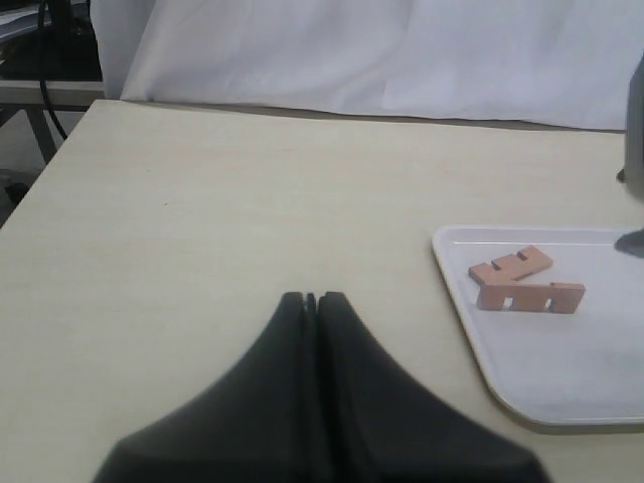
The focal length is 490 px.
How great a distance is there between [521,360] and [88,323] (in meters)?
0.300

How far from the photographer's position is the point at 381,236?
45.1 cm

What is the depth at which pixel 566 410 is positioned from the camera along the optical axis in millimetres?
300

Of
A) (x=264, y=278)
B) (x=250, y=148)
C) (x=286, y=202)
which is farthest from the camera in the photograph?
(x=250, y=148)

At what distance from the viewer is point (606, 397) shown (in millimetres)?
310

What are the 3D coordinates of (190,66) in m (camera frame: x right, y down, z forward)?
(-0.165, -0.194, 0.633)

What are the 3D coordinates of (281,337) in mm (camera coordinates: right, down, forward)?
(-7, 22, 92)

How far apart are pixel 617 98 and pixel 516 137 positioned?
13.8 cm

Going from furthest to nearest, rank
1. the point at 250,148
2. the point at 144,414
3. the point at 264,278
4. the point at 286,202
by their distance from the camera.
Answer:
the point at 250,148 → the point at 286,202 → the point at 264,278 → the point at 144,414

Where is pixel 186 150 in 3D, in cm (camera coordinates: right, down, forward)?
(-15.3, -7.9, 56.8)

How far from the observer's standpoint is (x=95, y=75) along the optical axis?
723mm

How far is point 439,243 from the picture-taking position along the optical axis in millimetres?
433

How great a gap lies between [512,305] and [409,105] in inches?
14.03

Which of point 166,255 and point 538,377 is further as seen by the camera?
point 166,255

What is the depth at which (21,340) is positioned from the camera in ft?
1.104

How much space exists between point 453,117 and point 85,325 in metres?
0.510

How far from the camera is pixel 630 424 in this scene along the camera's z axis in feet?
0.959

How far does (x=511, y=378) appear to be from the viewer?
1.051ft

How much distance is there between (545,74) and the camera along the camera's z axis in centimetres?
63.4

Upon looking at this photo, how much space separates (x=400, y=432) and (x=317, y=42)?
607 millimetres

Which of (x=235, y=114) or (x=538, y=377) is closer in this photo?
(x=538, y=377)

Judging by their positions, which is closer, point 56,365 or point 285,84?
point 56,365

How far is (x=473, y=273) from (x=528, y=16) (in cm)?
37.2
